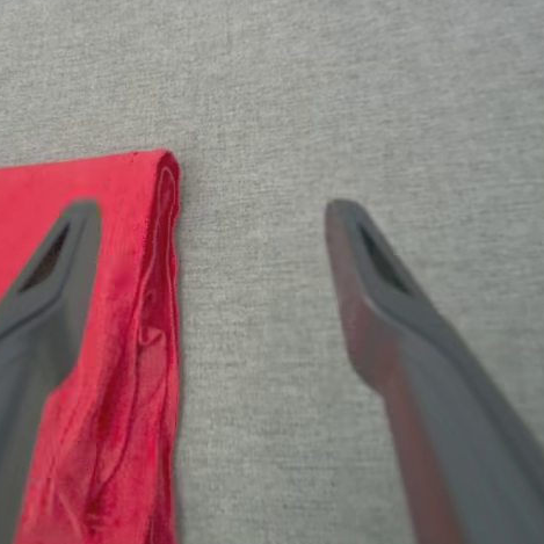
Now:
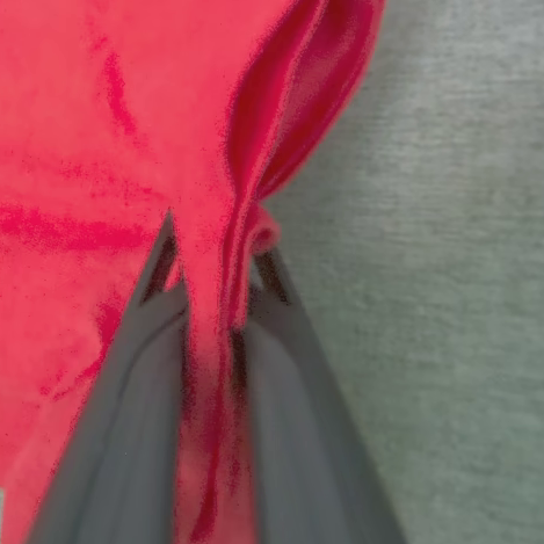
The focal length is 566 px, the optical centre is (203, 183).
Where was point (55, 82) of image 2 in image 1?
[6, 210]
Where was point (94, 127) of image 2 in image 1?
[28, 234]
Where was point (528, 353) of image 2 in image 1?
[287, 345]
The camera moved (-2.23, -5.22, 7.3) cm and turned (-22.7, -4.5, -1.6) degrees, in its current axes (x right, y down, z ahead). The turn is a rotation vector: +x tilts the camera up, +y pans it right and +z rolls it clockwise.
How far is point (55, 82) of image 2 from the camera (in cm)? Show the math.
Match in image 1: (6, 210)
Lens distortion: small
Corrected for the turn = (6, 210) rotated by (22.7, 4.5, 1.6) degrees = (47, -26)
Shift in y = -26 - 82 = -108 px
Pixels from centre = -26 - 183 = -209 px
Depth = (focal length · move down - pixels from centre · move ahead) / shift = (566 · (-5.22) - (-209) · 7.3) / (-108) = (-2954.52 - (-1525.7)) / (-108) = -1428.82 / (-108) = 13.2 cm
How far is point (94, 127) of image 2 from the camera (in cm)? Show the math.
Match in image 1: (28, 234)
Lens distortion: small
Corrected for the turn = (28, 234) rotated by (22.7, 4.5, 1.6) degrees = (71, 1)
Shift in y = 1 - 127 = -126 px
Pixels from centre = 1 - 183 = -182 px
Depth = (focal length · move down - pixels from centre · move ahead) / shift = (566 · (-5.22) - (-182) · 7.3) / (-126) = (-2954.52 - (-1328.6)) / (-126) = -1625.92 / (-126) = 12.9 cm
